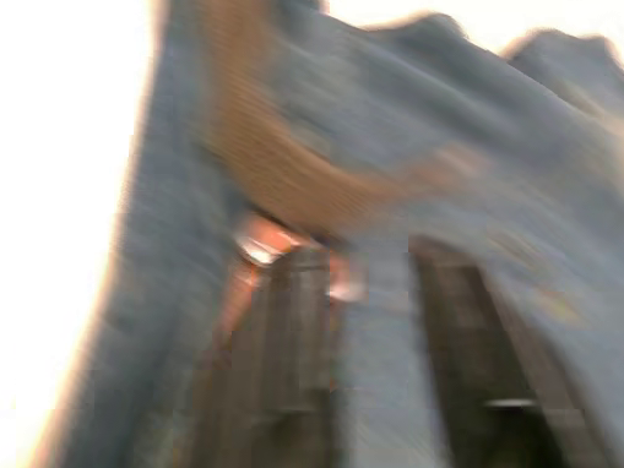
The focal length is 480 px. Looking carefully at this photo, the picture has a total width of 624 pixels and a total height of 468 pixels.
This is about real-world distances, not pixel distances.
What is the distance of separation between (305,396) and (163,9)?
199 millimetres

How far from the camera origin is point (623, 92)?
343 mm

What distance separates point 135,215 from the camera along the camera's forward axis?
15.4 centimetres

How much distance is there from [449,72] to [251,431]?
252mm

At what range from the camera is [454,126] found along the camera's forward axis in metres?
0.25

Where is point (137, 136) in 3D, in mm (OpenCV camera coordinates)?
(-61, -35, 171)

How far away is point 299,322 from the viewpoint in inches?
2.84

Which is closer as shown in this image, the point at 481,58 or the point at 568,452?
the point at 568,452

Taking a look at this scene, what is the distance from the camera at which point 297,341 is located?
69 millimetres

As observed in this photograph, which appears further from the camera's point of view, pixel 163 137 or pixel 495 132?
pixel 495 132

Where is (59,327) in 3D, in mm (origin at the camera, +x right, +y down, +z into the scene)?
(-67, 25, 129)

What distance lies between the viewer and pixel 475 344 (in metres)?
0.07

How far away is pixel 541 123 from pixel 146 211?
223 millimetres

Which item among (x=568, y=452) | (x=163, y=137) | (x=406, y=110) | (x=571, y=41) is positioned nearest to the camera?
(x=568, y=452)

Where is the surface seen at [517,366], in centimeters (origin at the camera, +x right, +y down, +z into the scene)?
(2.9, 1.8, 6.6)

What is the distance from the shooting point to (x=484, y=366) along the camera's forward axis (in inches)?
2.60

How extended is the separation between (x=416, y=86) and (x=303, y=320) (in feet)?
0.70

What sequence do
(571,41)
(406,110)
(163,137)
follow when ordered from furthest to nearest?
(571,41), (406,110), (163,137)

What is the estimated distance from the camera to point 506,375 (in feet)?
0.21

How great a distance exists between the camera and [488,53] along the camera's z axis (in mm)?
279

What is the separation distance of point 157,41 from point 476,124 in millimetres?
166
